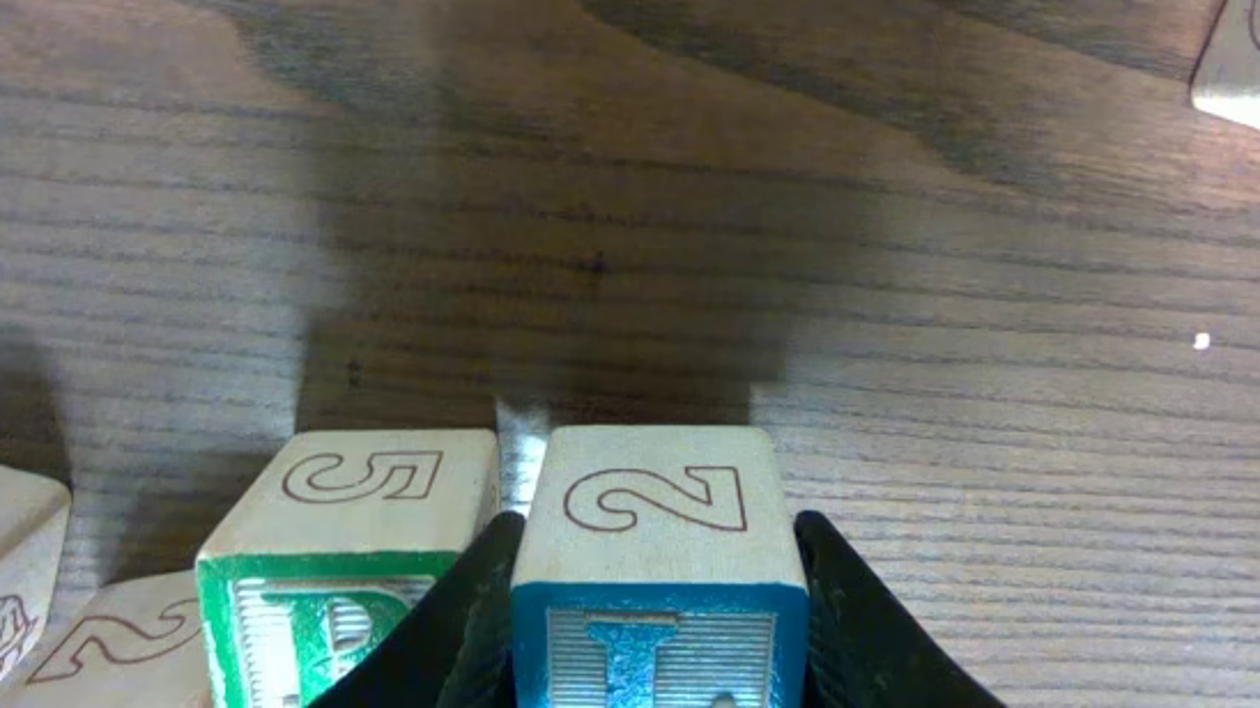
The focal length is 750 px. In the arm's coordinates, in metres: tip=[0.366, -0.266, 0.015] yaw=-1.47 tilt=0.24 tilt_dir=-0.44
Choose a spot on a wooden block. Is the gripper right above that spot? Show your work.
Wooden block: at (656, 580)
Going straight down, the gripper lands at: (636, 559)
Offset right in the picture: about 0.000 m
Offset up in the picture: about 0.010 m (measured in the arm's xy plane; from this camera angle, the point appears below the landing spot)
Picture right, in the arm's axes = (cos(yaw), sin(yaw)) = (cos(-1.47), sin(-1.47)) = (0.101, -0.995)
Picture up, in the arm's axes = (-sin(yaw), cos(yaw)) = (0.995, 0.101)
Move = offset right * picture right + offset up * picture up = 0.000 * (0.101, -0.995) + 0.010 * (0.995, 0.101) = (0.010, 0.001) m
New position = tip + move = (0.366, -0.266) + (0.010, 0.001) = (0.376, -0.265) m
Length of the move = sqrt(0.010^2 + 0.001^2) = 0.010 m
Lined up (within 0.02 m)? 0.010 < 0.02, so yes
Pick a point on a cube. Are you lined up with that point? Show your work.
Cube: at (366, 509)
Going straight down, the gripper lands at: (636, 559)
Offset right in the picture: about -0.032 m
Offset up in the picture: about 0.007 m
Picture right, in the arm's axes = (cos(yaw), sin(yaw)) = (cos(-1.47), sin(-1.47)) = (0.101, -0.995)
Picture up, in the arm's axes = (-sin(yaw), cos(yaw)) = (0.995, 0.101)
Move = offset right * picture right + offset up * picture up = -0.032 * (0.101, -0.995) + 0.007 * (0.995, 0.101) = (0.004, 0.033) m
New position = tip + move = (0.366, -0.266) + (0.004, 0.033) = (0.370, -0.233) m
Length of the move = sqrt(0.004^2 + 0.033^2) = 0.033 m
Lined up (within 0.02 m)? 0.033 >= 0.02, so no
